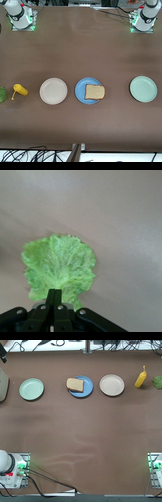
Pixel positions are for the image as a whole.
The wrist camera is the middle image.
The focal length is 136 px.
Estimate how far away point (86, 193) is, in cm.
19.5
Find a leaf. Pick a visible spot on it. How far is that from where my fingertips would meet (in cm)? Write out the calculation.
Where the fingertips would meet: pixel (56, 297), depth ≈ 16.4 cm
Leaf: pixel (59, 267), depth ≈ 20.6 cm
Ahead = object depth - fingertip depth = 20.6 - 16.4 = 4.2 cm
Right of the fingertips ≈ 0.2 cm
Down from the fingertips ≈ -3.1 cm
Distance = √(ahead² + right² + down²) = √(4.2² + 0.2² + (-3.1)²) = 5.2 cm
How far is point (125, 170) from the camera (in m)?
0.183
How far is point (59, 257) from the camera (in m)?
0.205
